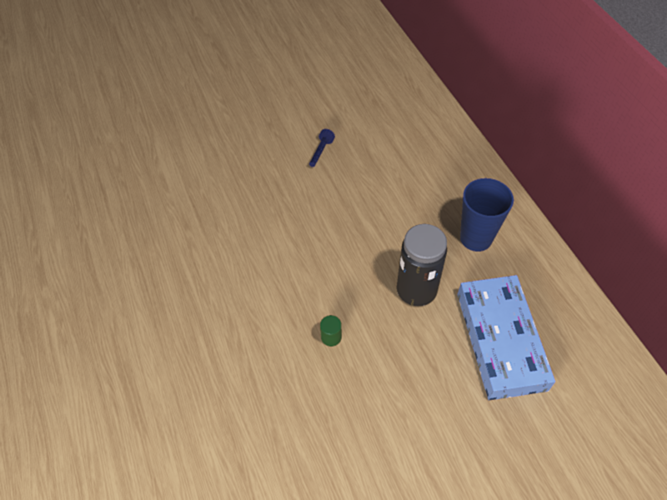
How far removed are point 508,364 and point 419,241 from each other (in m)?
0.212

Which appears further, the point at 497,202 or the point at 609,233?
the point at 609,233

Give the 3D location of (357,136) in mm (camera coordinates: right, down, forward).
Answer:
(44, -213, 1180)

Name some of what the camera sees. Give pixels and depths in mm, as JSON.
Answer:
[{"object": "cup", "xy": [487, 203], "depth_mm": 1013}, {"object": "cylinder", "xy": [331, 330], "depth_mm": 912}]

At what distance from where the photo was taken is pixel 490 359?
0.887m

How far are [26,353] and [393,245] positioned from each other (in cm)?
59.2

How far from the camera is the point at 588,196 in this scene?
1.369m

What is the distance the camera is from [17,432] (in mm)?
881

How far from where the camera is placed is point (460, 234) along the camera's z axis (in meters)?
1.036

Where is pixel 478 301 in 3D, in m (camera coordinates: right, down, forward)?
(0.215, 0.076, 0.938)

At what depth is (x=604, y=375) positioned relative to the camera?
91.1 centimetres

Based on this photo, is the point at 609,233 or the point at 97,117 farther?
the point at 609,233

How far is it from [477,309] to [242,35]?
0.799 metres

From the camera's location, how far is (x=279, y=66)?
50.85 inches

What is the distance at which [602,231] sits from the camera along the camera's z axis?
1.364 metres

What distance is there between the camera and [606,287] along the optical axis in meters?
1.421

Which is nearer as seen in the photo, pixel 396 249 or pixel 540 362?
pixel 540 362

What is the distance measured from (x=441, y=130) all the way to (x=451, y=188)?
0.140 m
